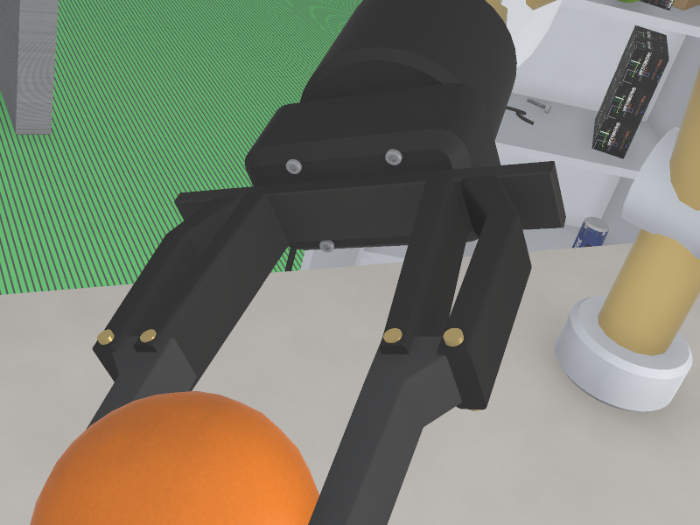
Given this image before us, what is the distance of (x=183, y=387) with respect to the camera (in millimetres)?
246

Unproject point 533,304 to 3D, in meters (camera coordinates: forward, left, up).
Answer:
(0.625, -0.129, -0.029)

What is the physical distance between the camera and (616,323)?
1.776ft

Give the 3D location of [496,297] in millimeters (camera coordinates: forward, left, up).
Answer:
(218, -36, -9)

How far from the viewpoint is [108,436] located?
0.592ft

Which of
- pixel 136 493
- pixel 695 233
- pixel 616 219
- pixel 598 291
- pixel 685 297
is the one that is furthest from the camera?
pixel 616 219

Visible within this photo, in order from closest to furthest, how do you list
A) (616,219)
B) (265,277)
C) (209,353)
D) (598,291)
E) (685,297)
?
1. (209,353)
2. (265,277)
3. (685,297)
4. (598,291)
5. (616,219)

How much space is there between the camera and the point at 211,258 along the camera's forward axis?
0.857 ft

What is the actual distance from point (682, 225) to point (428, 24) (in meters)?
0.256

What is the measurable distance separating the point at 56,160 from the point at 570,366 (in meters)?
2.019

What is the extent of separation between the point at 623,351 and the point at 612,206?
1.529 m

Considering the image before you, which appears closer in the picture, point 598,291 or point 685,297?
point 685,297

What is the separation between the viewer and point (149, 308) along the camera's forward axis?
26.0cm

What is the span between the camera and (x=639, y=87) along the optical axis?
1630 mm

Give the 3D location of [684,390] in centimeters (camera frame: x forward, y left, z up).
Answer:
(58.1, -22.0, -8.4)

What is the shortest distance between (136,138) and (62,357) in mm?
2141

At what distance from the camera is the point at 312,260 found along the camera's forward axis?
1.444 meters

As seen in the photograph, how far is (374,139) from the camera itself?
0.876 ft

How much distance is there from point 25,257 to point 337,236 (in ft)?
5.985

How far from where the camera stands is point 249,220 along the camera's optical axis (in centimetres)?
27.5

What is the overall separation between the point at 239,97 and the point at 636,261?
98.72 inches

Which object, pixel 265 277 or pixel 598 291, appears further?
pixel 598 291
